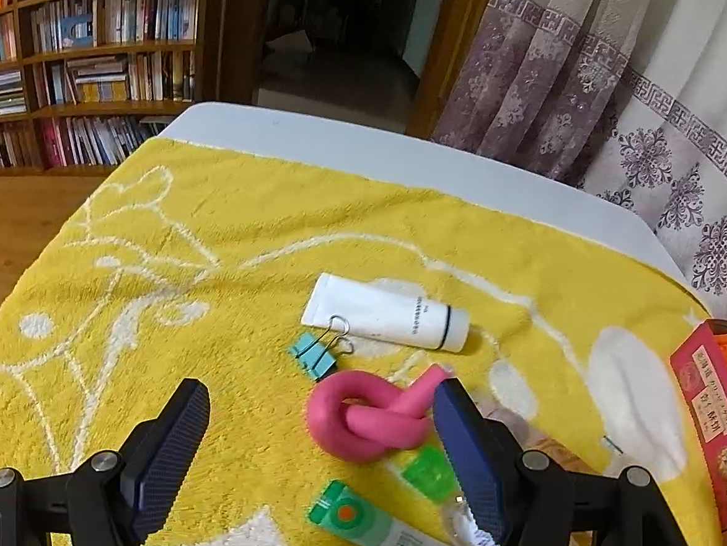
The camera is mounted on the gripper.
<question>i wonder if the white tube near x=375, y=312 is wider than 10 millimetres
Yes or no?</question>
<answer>Yes.</answer>
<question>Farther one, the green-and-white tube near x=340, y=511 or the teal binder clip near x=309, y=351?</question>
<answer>Checking the green-and-white tube near x=340, y=511 against the teal binder clip near x=309, y=351, the farther from the camera turns out to be the teal binder clip.</answer>
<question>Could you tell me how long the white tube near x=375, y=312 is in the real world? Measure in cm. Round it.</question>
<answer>The real-world length of the white tube near x=375, y=312 comes to approximately 10 centimetres.</answer>
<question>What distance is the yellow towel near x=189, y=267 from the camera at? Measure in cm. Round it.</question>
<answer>From the lens, the yellow towel near x=189, y=267 is about 24 centimetres away.</answer>
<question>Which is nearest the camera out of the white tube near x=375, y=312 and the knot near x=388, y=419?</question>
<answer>Looking at the white tube near x=375, y=312 and the knot near x=388, y=419, the camera sits closer to the knot.</answer>
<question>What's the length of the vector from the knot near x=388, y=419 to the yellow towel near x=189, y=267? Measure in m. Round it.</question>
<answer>The segment joining the knot near x=388, y=419 and the yellow towel near x=189, y=267 has a length of 0.16 metres.</answer>
